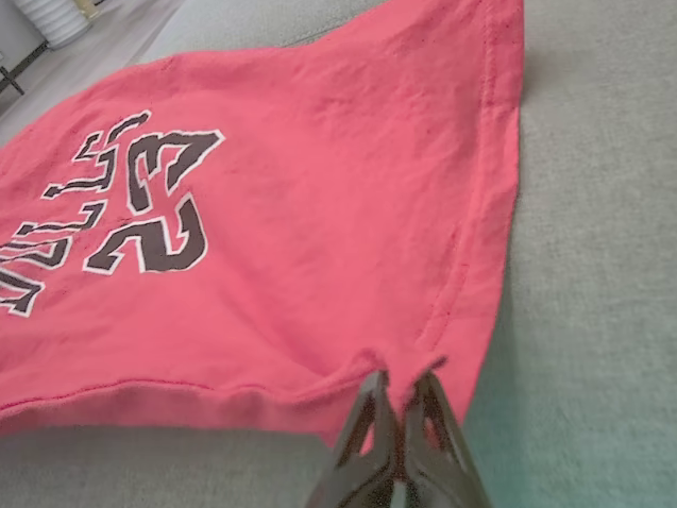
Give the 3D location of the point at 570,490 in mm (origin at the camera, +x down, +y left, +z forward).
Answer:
(59, -58, 118)

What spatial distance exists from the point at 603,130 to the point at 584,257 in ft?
0.214

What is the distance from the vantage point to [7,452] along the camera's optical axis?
8.50 inches

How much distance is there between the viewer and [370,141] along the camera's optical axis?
23.7cm

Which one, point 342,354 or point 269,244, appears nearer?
point 342,354

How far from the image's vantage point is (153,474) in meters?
0.177

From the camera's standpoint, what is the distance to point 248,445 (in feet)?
0.550

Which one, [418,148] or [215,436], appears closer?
[215,436]

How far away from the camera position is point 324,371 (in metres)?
0.160

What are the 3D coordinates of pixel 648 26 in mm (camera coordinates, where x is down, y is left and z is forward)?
(-104, -141, 241)

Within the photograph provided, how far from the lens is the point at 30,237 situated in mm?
311

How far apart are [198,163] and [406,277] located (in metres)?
0.142

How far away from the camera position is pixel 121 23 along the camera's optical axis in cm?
315.1

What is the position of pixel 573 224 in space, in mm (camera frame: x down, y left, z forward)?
(-10, -79, 172)

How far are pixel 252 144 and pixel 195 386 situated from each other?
0.139 metres

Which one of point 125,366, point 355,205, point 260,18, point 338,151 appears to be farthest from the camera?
point 260,18

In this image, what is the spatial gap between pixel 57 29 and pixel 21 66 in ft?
0.973

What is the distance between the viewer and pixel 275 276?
0.201 m

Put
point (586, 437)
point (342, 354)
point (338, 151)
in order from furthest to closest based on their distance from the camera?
1. point (338, 151)
2. point (342, 354)
3. point (586, 437)

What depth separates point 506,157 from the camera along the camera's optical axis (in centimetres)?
20.3

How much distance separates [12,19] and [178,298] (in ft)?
12.548

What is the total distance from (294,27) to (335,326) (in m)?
0.496

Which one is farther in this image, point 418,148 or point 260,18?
point 260,18
